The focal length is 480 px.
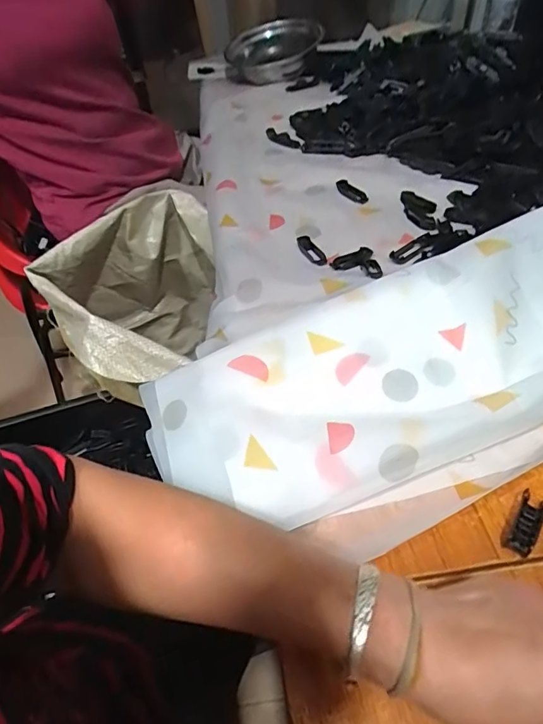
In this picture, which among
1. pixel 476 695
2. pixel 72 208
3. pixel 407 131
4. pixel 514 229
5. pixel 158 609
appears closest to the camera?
pixel 476 695

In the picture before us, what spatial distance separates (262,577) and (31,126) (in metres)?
0.767

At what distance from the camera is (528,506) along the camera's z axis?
35.3 cm

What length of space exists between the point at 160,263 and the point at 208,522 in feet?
2.077

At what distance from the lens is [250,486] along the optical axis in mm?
380

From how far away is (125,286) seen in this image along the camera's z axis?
85.8 centimetres

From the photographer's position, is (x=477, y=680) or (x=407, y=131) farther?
(x=407, y=131)

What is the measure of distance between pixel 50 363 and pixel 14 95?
19.96 inches

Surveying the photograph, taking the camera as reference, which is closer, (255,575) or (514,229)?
(255,575)

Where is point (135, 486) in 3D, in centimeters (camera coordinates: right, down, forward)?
(-8.7, 8.0, 30.9)

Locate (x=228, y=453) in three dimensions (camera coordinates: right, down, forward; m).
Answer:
(-0.036, 0.076, 0.401)

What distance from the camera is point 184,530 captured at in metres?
0.286

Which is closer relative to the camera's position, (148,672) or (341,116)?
(148,672)

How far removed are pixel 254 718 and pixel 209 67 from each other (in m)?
1.195

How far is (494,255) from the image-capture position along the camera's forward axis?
450 mm

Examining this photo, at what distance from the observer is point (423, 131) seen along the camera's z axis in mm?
715

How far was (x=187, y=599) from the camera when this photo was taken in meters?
0.273

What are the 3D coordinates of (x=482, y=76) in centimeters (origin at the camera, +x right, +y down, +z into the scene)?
(31.9, -43.0, 73.1)

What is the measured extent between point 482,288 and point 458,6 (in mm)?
1666

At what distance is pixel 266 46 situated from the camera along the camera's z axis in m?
0.954

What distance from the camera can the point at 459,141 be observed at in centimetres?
69.5

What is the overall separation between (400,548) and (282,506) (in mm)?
90

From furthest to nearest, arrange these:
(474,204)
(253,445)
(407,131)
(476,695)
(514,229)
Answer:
(407,131) → (474,204) → (514,229) → (253,445) → (476,695)
